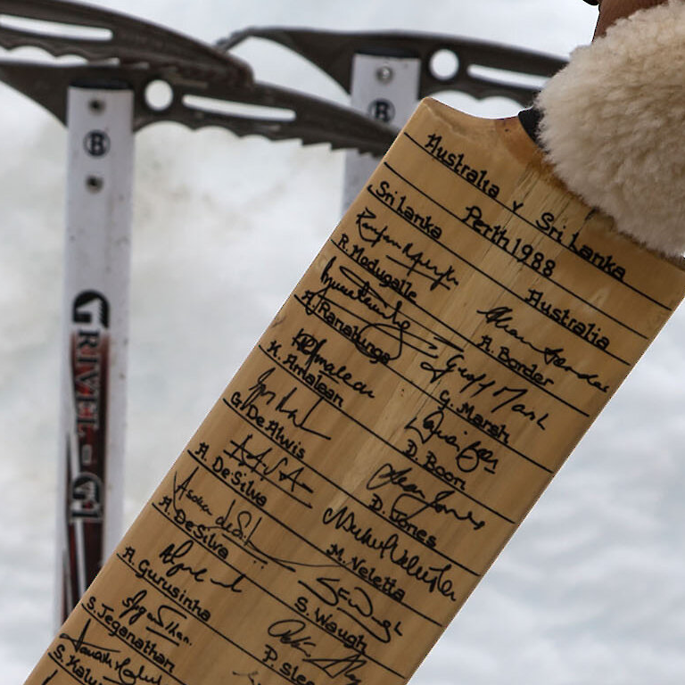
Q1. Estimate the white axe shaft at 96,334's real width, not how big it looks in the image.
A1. 3 centimetres

